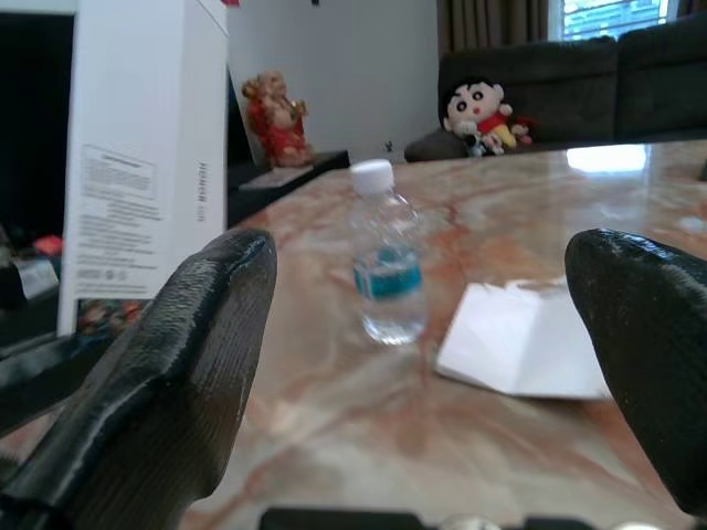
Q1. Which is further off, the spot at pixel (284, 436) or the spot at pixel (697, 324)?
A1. When the spot at pixel (284, 436) and the spot at pixel (697, 324) are compared by camera distance, the farther is the spot at pixel (284, 436).

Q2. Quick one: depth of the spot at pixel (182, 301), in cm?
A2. Along the camera's viewing axis, the spot at pixel (182, 301) is 6.3 centimeters out.

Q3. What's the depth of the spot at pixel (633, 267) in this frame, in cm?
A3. The distance from the camera to the spot at pixel (633, 267) is 7.6 centimeters.

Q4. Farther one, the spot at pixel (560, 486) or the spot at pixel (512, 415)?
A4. Comparing the spot at pixel (560, 486) with the spot at pixel (512, 415), the object at greater depth is the spot at pixel (512, 415).

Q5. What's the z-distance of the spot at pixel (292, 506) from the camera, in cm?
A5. The spot at pixel (292, 506) appears at a camera distance of 22.0 centimeters.

